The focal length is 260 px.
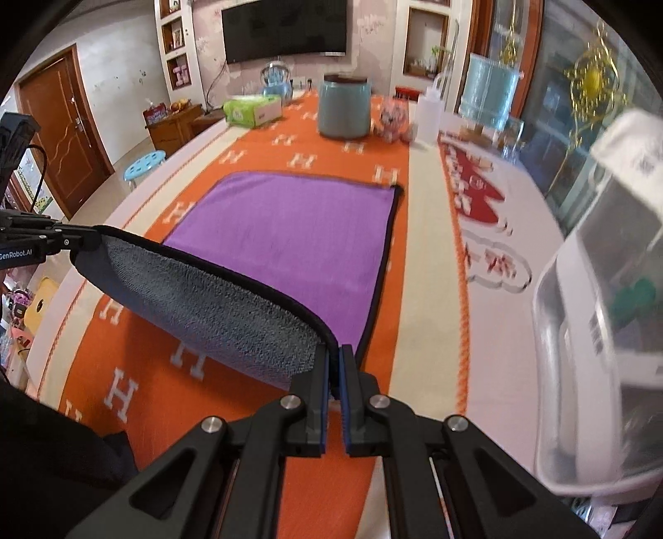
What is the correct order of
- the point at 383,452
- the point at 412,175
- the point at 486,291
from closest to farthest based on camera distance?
the point at 383,452 < the point at 486,291 < the point at 412,175

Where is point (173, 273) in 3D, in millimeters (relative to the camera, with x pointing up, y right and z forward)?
(7, -92, 126)

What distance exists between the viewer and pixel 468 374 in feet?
0.673

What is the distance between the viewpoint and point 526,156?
50.4 centimetres

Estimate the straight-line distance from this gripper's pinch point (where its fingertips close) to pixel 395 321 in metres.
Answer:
0.123

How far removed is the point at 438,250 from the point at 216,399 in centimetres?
29.2

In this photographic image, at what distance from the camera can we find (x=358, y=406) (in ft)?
0.235

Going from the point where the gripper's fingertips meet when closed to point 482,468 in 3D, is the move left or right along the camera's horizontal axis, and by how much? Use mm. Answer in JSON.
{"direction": "right", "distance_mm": 39}

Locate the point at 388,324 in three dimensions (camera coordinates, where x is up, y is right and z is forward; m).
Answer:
(-0.037, 0.053, 0.236)

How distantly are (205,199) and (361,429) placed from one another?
1.262 feet

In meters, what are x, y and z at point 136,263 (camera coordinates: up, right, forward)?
(0.015, -0.135, 0.136)

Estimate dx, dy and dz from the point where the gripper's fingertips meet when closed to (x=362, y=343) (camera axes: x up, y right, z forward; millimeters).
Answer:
(-16, 25, 91)

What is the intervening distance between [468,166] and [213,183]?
500 millimetres

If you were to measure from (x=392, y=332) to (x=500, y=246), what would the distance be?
0.731 feet

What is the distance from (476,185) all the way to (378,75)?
1847 mm

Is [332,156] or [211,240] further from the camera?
[332,156]

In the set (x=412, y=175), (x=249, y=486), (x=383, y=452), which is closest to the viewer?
(x=249, y=486)

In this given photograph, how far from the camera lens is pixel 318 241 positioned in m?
0.288

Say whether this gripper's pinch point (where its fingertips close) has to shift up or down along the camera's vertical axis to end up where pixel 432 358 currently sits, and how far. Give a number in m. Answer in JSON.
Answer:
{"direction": "down", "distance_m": 0.032}

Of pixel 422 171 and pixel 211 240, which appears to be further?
pixel 422 171

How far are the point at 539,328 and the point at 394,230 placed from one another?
22.2 centimetres

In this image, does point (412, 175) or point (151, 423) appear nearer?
point (151, 423)

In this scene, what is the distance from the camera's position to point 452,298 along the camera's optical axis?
0.253 metres

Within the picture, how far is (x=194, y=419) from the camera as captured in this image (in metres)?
0.177

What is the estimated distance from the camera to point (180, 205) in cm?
34.5

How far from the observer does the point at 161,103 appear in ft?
5.108

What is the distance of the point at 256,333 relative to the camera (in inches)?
4.70
